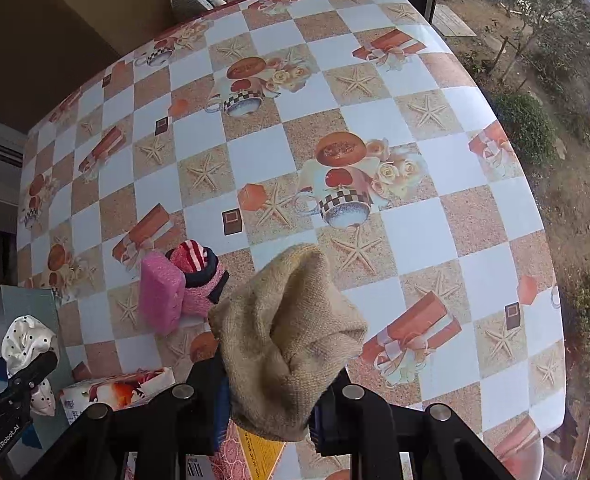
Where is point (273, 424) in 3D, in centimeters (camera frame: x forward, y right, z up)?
(7.6, -0.6, -5.7)

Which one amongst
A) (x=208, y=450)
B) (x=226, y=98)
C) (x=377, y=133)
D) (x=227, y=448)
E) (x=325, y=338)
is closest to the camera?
(x=208, y=450)

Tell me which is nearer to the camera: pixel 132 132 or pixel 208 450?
pixel 208 450

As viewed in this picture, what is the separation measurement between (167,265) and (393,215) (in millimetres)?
214

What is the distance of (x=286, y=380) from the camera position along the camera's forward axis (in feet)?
0.252

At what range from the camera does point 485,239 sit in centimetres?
24.8

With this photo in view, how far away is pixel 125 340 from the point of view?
0.937 feet

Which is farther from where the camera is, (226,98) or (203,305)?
(226,98)

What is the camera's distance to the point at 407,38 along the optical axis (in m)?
0.303

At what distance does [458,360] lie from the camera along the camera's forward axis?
0.232 m

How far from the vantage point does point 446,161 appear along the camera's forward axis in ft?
0.882

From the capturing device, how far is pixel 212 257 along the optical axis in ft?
0.881

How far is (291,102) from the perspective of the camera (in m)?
0.308

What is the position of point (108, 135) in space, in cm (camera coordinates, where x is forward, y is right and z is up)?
(34.9, -27.6, 16.5)

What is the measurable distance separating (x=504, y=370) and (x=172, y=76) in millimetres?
561

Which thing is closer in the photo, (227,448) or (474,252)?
(227,448)

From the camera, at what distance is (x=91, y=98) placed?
37.3 centimetres

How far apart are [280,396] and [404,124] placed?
11.72 inches

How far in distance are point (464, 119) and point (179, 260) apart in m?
0.350

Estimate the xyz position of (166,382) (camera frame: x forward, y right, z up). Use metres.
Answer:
(0.240, -0.127, -0.141)

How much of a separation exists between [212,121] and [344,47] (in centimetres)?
19.9

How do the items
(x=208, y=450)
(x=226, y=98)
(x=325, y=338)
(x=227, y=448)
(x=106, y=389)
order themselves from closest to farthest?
(x=208, y=450), (x=325, y=338), (x=227, y=448), (x=106, y=389), (x=226, y=98)

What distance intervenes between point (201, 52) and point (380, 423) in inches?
18.29
